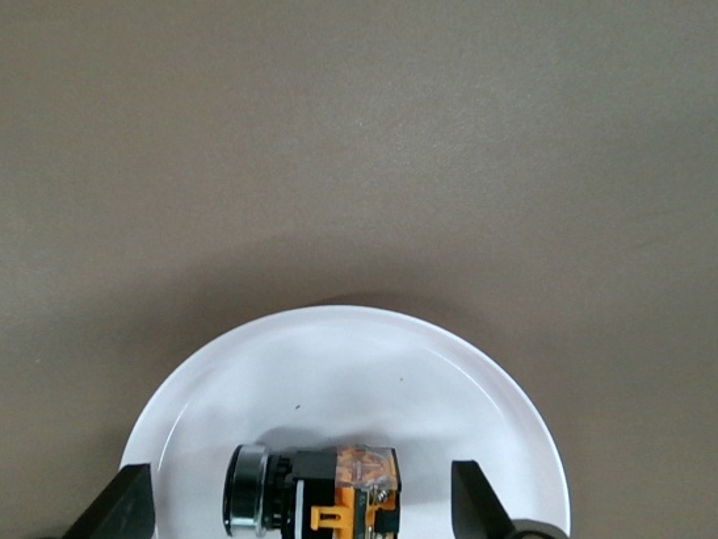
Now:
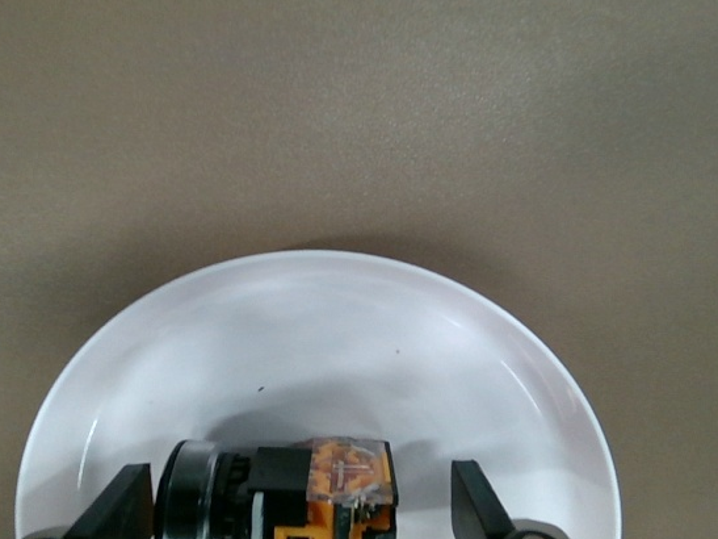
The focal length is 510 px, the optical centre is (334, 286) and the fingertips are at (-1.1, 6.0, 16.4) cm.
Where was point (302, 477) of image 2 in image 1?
[331, 471]
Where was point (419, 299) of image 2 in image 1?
[417, 340]
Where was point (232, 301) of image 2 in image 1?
[276, 341]
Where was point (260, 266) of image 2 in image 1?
[299, 316]
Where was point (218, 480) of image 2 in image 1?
[268, 474]
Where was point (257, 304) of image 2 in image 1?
[294, 343]
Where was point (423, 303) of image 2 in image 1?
[420, 343]
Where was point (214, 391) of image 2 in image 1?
[262, 408]
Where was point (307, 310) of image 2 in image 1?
[332, 348]
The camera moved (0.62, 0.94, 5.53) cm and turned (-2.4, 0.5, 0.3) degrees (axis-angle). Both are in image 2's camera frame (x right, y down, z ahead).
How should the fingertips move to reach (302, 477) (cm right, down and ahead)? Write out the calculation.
Match in image 1: (331, 471)
Lens distortion: small
With the camera's turn undone = (331, 471) rotated by (2.4, -0.5, -0.3) degrees = (328, 447)
Disparity in y = 447 - 477 = -30 px
Pixels from centre = 447 - 286 = 161 px
Depth = (focal length * move down - pixels from centre * move ahead) / disparity = (510 * 0.94 - 161 * 5.53) / (-30) = (479.4 - 890.33) / (-30) = -410.93 / (-30) = 13.7 cm
Right of the camera = (x - centre x) * depth / focal length = (302 - 334) * 13.7 / 510 = -0.9 cm
Down from the camera = (y - centre y) * depth / focal length = (477 - 286) * 13.7 / 510 = 5.1 cm
Offset = (right, down, depth) - fingertips = (-0.9, 5.1, 13.7) - (-1.1, 6.0, 16.4) = (0.2, -0.9, -2.7) cm
If I closed now, would that point be between the fingertips? maybe
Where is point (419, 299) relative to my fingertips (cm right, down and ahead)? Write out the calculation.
Match in image 1: (417, 340)
Lens distortion: small
With the camera's turn undone = (417, 340) rotated by (2.4, -0.5, -0.3) degrees = (412, 318)
Disparity in y = 318 - 299 = 19 px
Pixels from centre = 318 - 286 = 32 px
Depth = (focal length * move down - pixels from centre * move ahead) / disparity = (510 * 0.94 - 32 * 5.53) / 19 = (479.4 - 176.96) / 19 = 302.44 / 19 = 15.9 cm
Right of the camera = (x - centre x) * depth / focal length = (419 - 334) * 15.9 / 510 = 2.6 cm
Down from the camera = (y - centre y) * depth / focal length = (299 - 286) * 15.9 / 510 = 0.4 cm
Offset = (right, down, depth) - fingertips = (2.6, 0.4, 15.9) - (-1.1, 6.0, 16.4) = (3.7, -5.6, -0.5) cm
If I closed now, would that point be between the fingertips? no
